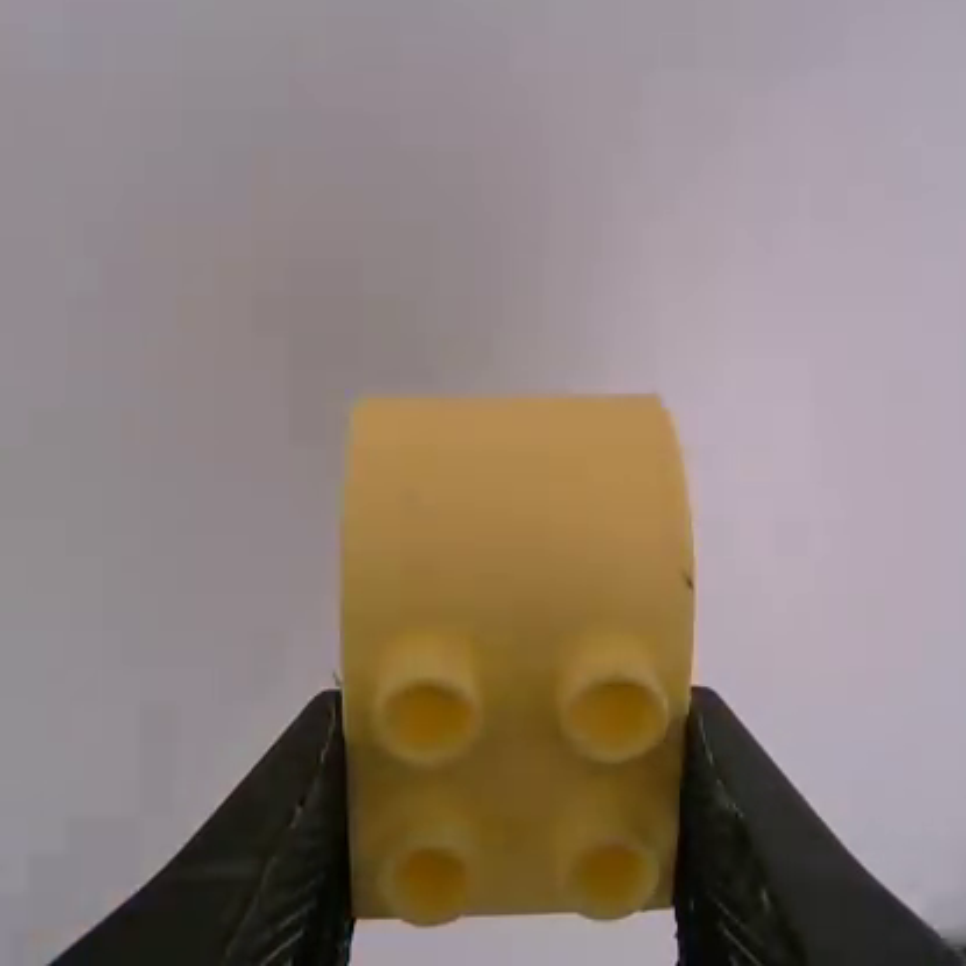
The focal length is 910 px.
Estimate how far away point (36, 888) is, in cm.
20.9
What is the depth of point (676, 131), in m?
0.18
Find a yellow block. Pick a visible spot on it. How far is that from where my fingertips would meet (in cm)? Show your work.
Where the fingertips would meet: at (499, 746), depth ≈ 9.5 cm
Yellow block: at (517, 529), depth ≈ 8.4 cm
Forward = object depth - fingertip depth = 8.4 - 9.5 = -1.1 cm
Right of the fingertips ≈ 0.2 cm
Down from the fingertips ≈ -2.4 cm
Distance = √(forward² + right² + down²) = √((-1.1)² + 0.2² + (-2.4)²) = 2.6 cm
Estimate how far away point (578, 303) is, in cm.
18.7
